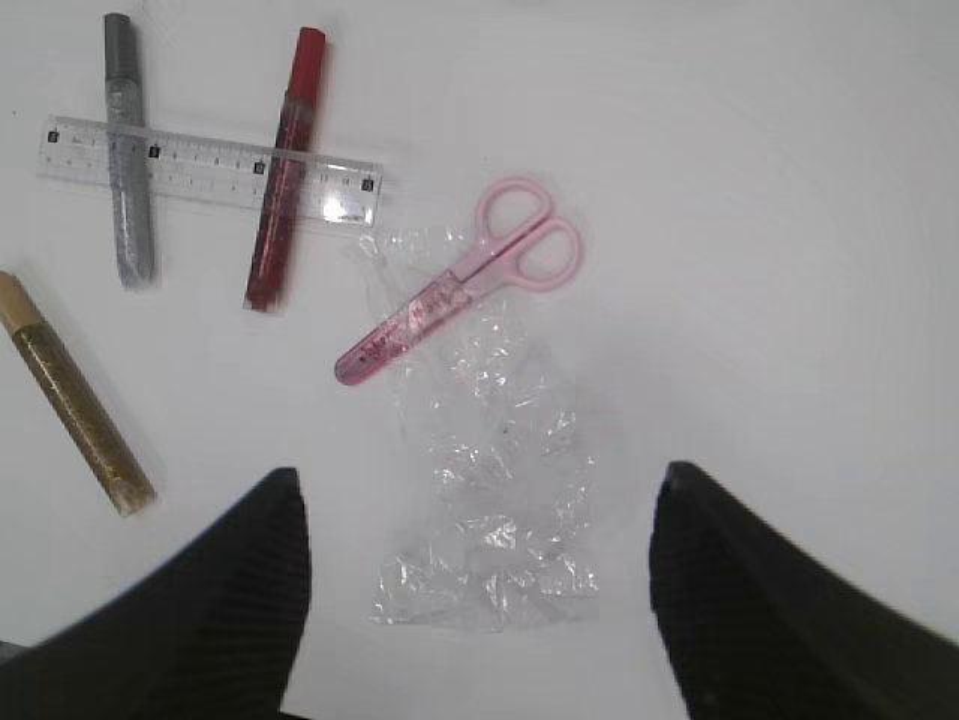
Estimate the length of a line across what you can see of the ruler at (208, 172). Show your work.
Real size ≈ 2.8 cm
Endpoints: (204, 201), (214, 139)
Size in the image = √((214 - 204)² + (201 - 139)²) = 63 px
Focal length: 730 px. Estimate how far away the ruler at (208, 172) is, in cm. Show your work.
Distance from the camera = focal length · real size / size in the image = 730 · 2.8 / 63 = 32.4 cm
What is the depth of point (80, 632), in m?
0.074
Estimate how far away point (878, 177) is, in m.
0.309
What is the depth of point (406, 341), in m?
0.323
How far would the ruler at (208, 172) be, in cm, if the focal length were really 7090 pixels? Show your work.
Distance from the camera = focal length · real size / size in the image = 7090 · 2.8 / 63 = 315.1 cm
